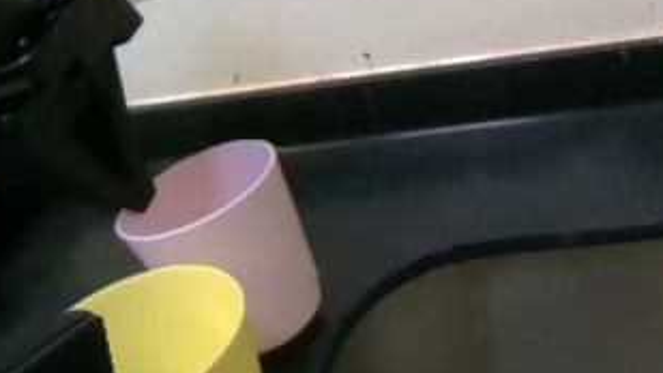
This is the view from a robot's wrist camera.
The surface at (24, 359) and the surface at (357, 331): distance? Answer in cm. A rough figure will do. Leave out the unit.
27
Given the surface at (357, 331) and the surface at (69, 41), return the one farther from the camera.
surface at (357, 331)
Report the depth value at the surface at (241, 303). Answer in cm. A rough figure will do. Leave out the unit.
26
Camera distance of the surface at (402, 320)? Answer in cm. A rough figure will do. Leave out the unit.
37
Does the surface at (295, 232) appear deeper in the image than the surface at (24, 359)?
Yep.
Find the distance between the surface at (295, 232) and the surface at (41, 254). Answer in cm. A rough figure will do. Leave out the unit.
22
Depth of the surface at (41, 254) from the viewer? Answer in cm. A rough figure will do. Leave out the unit.
49
Using depth, how far is the surface at (402, 320) from the surface at (69, 41)? Answer in cm. A rough figure will do. Leave out the unit.
21
